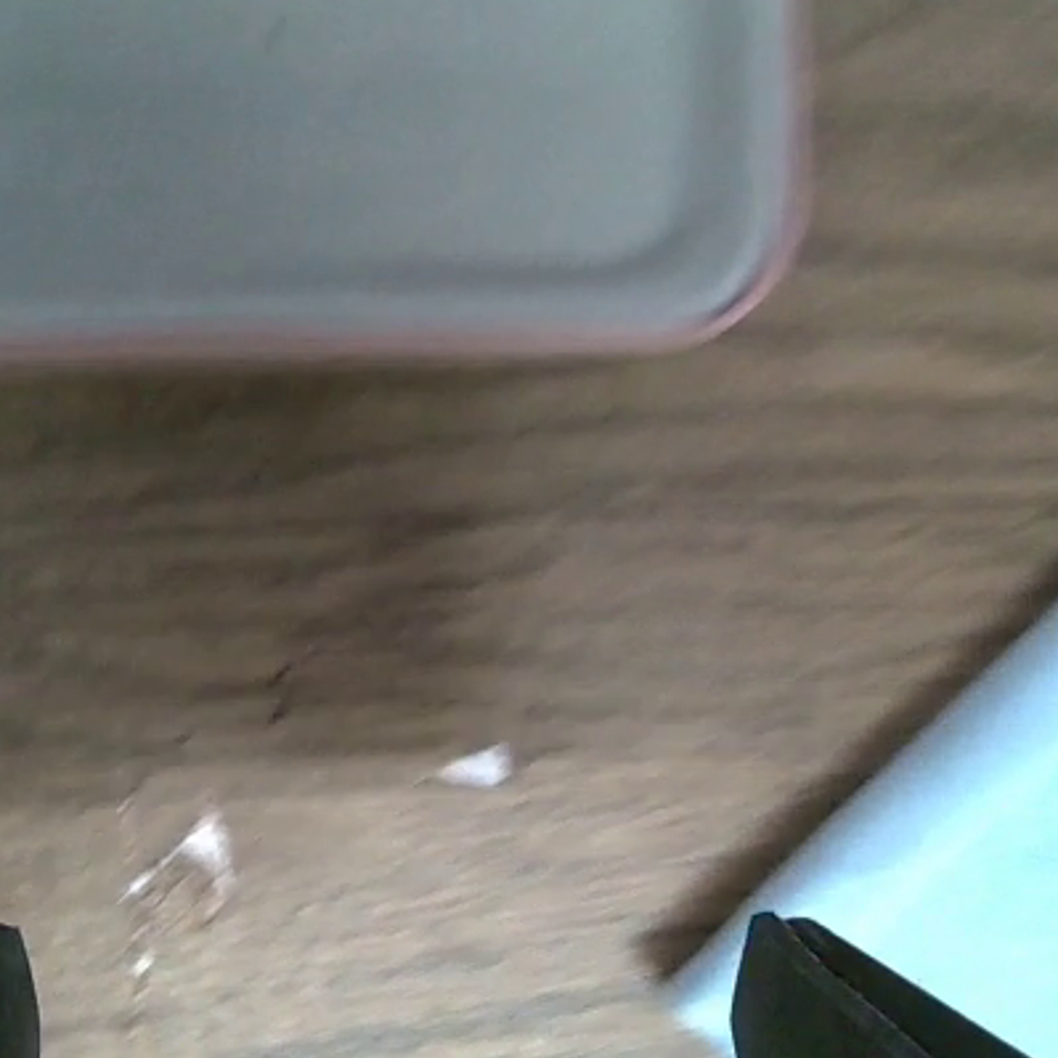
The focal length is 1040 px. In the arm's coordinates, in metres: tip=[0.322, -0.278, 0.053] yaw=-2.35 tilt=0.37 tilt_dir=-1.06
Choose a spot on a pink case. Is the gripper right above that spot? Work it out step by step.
Pink case: pixel (133, 147)
Where the gripper would land: (352, 842)
Gap right in the image ≈ -0.026 m
Gap up in the image ≈ 0.089 m
Image right, in the arm's axes = (cos(yaw), sin(yaw)) = (cos(-2.35), sin(-2.35)) = (-0.703, -0.711)
Image up, in the arm's axes = (-sin(yaw), cos(yaw)) = (0.711, -0.703)
Move = gap right × image right + gap up × image up = -0.026 × (-0.703, -0.711) + 0.089 × (0.711, -0.703) = (0.082, -0.044) m
New position = tip + move = (0.322, -0.278) + (0.082, -0.044) = (0.404, -0.322) m
Distance to move = √(0.082² + (-0.044)²) = 0.093 m
Lined up (within 0.02 m)? 0.093 ≥ 0.02, so no
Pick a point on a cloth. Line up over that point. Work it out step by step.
Cloth: pixel (1048, 863)
Where the gripper would land: (352, 842)
Gap right in the image ≈ 0.100 m
Gap up in the image ≈ -0.007 m
Image right, in the arm's axes = (cos(yaw), sin(yaw)) = (cos(-2.35), sin(-2.35)) = (-0.703, -0.711)
Image up, in the arm's axes = (-sin(yaw), cos(yaw)) = (0.711, -0.703)
Move = gap right × image right + gap up × image up = 0.100 × (-0.703, -0.711) + (-0.007) × (0.711, -0.703) = (-0.075, -0.066) m
New position = tip + move = (0.322, -0.278) + (-0.075, -0.066) = (0.247, -0.344) m
Distance to move = √((-0.075)² + (-0.066)²) = 0.100 m
Already lined up (within 0.02 m)? 0.100 ≥ 0.02, so no
